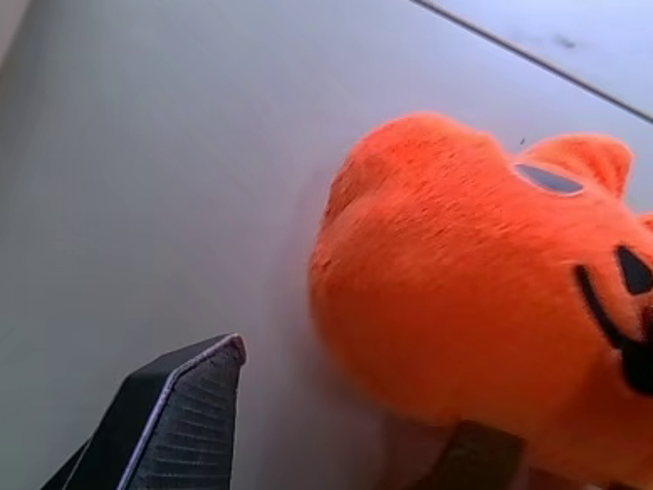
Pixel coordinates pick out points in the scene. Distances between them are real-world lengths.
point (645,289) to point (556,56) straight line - 12 centimeters
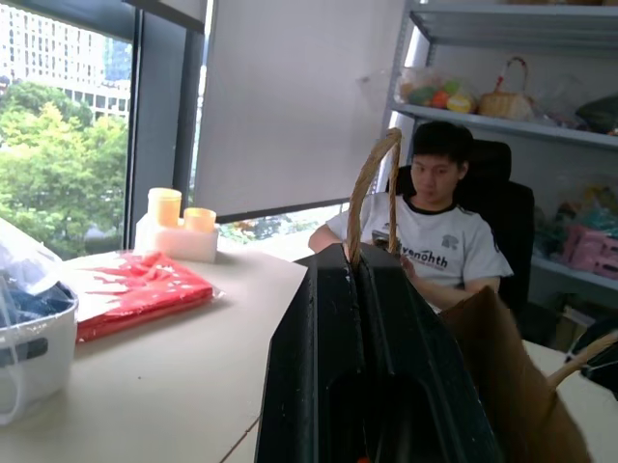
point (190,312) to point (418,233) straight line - 81 centimeters
